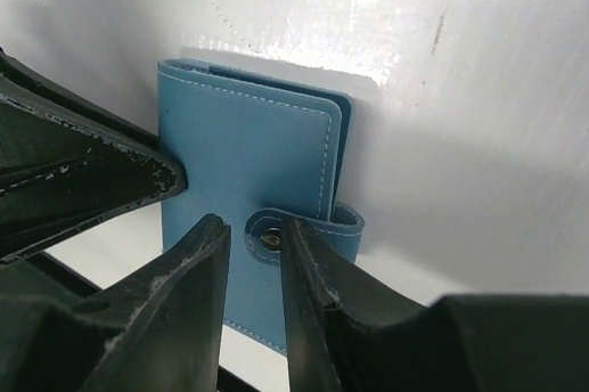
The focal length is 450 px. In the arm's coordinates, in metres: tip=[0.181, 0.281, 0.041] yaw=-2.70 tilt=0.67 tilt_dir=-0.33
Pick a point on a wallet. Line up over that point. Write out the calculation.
Wallet: pixel (258, 141)
Where the gripper would land: (270, 208)
Gap right in the picture ≈ -0.007 m
Gap up in the picture ≈ 0.023 m
Picture right, in the arm's axes = (cos(yaw), sin(yaw)) = (cos(-2.70), sin(-2.70)) = (-0.904, -0.427)
Picture up, in the arm's axes = (-sin(yaw), cos(yaw)) = (0.427, -0.904)
Move = gap right * picture right + gap up * picture up = -0.007 * (-0.904, -0.427) + 0.023 * (0.427, -0.904) = (0.016, -0.018) m
New position = tip + move = (0.181, 0.281) + (0.016, -0.018) = (0.197, 0.263) m
Length of the move = sqrt(0.016^2 + (-0.018)^2) = 0.024 m
Lined up before the move (within 0.02 m)? 0.024 >= 0.02, so no
